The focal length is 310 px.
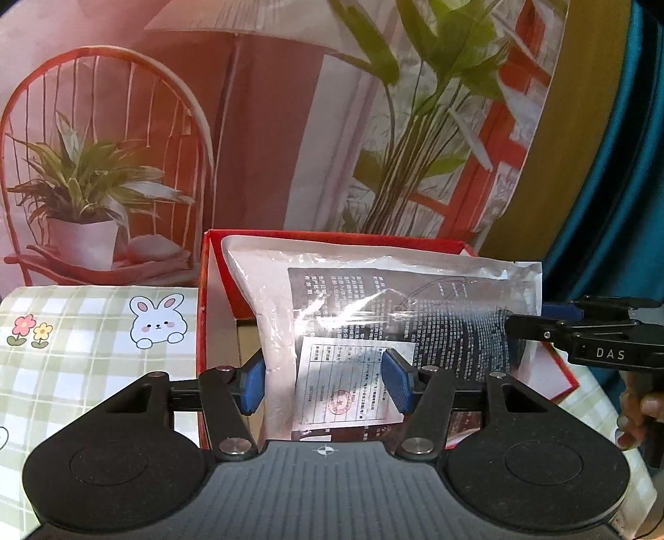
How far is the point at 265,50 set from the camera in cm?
28.3

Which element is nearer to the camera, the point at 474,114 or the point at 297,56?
the point at 297,56

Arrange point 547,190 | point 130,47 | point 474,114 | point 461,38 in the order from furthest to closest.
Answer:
point 547,190, point 474,114, point 461,38, point 130,47

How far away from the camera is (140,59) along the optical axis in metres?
0.24

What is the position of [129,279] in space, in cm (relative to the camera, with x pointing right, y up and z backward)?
(-30.6, -0.2, -41.9)

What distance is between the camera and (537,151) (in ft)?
1.47

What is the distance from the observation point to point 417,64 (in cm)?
33.2

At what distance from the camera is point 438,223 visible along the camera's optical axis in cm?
52.2

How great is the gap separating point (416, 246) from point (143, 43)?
39.9 cm

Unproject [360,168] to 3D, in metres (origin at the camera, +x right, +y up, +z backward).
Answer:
(0.052, 0.161, -0.435)

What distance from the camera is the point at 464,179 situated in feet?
1.53

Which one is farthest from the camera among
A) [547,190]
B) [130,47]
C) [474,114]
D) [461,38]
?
[547,190]

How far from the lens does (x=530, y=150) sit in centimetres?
44.6

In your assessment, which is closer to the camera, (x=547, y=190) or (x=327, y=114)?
(x=327, y=114)

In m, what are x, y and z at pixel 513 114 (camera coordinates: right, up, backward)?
(0.306, 0.265, -0.386)

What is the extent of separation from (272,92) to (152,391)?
353mm

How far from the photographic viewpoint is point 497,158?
17.20 inches

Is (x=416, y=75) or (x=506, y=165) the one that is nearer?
(x=416, y=75)

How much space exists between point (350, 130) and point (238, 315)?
0.28m

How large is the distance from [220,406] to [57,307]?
1.253 ft

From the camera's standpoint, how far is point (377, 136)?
404 millimetres

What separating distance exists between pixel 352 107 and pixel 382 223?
8.10 inches

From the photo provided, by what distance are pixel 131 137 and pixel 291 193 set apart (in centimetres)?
23.9
